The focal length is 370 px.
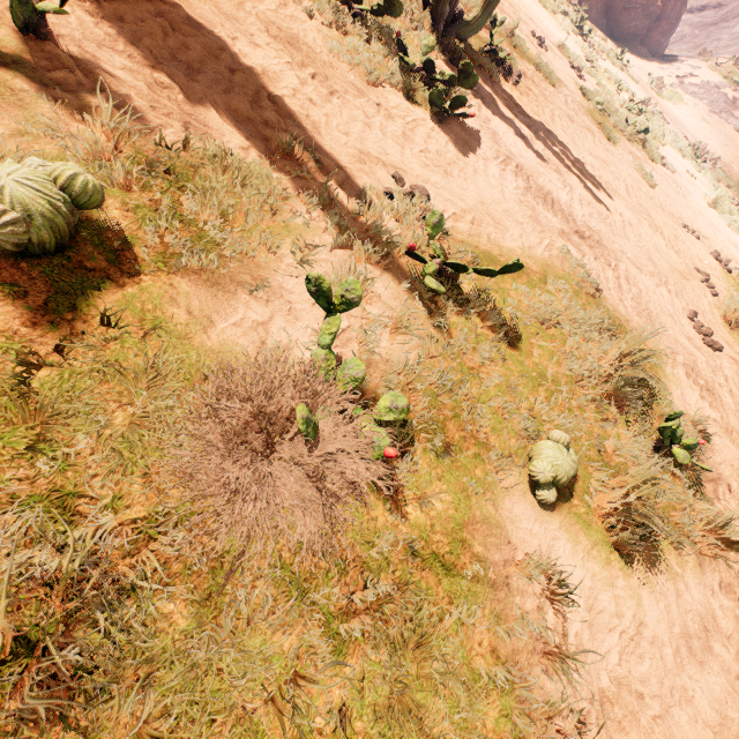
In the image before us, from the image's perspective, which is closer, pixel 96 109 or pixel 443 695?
pixel 443 695

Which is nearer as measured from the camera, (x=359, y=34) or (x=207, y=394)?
(x=207, y=394)

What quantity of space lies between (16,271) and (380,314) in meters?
1.67

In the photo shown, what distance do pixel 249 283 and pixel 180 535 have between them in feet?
4.10

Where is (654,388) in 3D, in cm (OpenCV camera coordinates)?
(274, 18, 356)

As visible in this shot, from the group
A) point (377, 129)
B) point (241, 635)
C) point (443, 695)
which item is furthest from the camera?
point (377, 129)

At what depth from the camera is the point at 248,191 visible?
2123 mm

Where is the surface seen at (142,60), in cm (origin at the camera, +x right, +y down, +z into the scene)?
(-146, -198, 237)

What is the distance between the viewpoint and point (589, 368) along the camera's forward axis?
3107 millimetres

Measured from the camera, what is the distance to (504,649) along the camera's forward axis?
174cm

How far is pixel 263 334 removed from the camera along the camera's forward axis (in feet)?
6.17

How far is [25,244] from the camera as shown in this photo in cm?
129

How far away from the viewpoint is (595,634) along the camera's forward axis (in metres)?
2.04

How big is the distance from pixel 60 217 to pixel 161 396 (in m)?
0.75

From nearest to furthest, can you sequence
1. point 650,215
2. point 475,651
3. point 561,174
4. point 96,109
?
1. point 475,651
2. point 96,109
3. point 561,174
4. point 650,215

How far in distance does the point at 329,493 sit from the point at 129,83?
8.67 feet

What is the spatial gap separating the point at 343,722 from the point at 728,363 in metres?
6.51

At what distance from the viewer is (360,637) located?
147 centimetres

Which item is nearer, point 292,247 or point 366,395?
point 366,395

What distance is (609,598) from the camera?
7.09ft

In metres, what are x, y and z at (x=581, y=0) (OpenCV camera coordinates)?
(12.00, -20.89, 20.92)

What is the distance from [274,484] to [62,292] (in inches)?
43.7

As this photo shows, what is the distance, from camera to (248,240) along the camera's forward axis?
82.7 inches
